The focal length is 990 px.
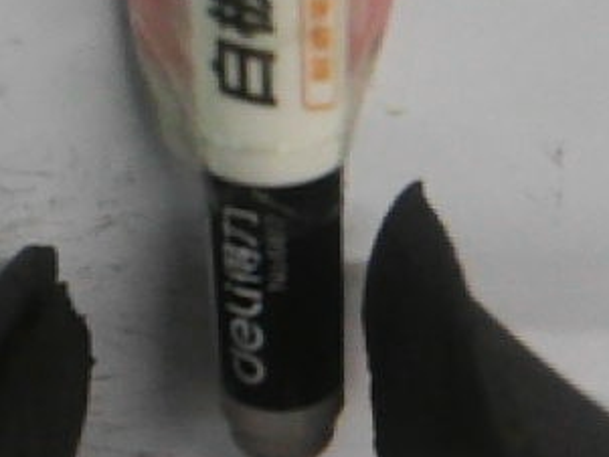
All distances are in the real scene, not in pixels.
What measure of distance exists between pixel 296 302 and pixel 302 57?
0.029 m

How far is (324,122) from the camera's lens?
4.04 inches

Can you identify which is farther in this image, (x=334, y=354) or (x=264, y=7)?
(x=334, y=354)

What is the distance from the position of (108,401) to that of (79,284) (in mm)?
20

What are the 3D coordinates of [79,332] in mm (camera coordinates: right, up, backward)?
(-30, -14, -134)

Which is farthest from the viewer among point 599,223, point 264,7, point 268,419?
point 599,223

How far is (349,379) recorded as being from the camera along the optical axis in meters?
0.147

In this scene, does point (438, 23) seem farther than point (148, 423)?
No

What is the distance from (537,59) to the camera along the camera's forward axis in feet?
0.417

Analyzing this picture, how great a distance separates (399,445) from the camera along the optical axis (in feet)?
0.374

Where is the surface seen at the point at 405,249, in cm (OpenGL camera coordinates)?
(1.1, -0.2, -11.5)

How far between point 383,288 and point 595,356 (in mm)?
47

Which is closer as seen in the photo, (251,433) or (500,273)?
(251,433)

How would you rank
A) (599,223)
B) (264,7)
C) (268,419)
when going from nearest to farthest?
1. (264,7)
2. (268,419)
3. (599,223)

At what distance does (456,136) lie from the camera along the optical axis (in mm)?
131

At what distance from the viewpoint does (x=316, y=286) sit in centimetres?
11.2

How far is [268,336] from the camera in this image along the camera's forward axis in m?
0.114

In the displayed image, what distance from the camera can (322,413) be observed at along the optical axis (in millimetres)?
120

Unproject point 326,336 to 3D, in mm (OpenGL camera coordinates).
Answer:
(2, -12, -117)

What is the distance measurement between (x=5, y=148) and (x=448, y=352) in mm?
62

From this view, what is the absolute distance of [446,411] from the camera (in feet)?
0.329

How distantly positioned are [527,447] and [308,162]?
0.036 meters
